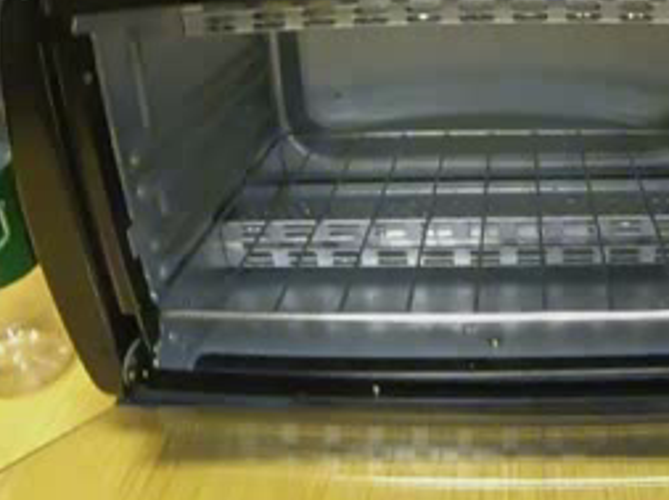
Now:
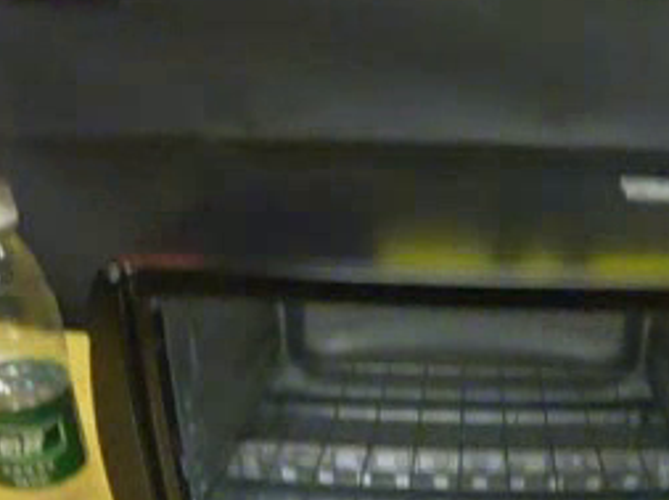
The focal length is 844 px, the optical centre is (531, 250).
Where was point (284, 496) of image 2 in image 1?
[268, 283]
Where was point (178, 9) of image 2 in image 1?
out of view
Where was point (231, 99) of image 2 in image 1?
out of view
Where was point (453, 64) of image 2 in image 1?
out of view
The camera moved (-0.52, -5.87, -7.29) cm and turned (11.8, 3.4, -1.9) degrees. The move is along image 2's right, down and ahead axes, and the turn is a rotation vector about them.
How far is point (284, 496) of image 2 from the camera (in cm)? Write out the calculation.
Same point in image 1: (268, 283)
Lens distortion: too large to triangulate
Depth by eye ~ 38.1 cm
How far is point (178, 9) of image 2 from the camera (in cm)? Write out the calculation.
Same point in image 1: out of view, so can't triangulate
Depth by eye ~ 66.8 cm
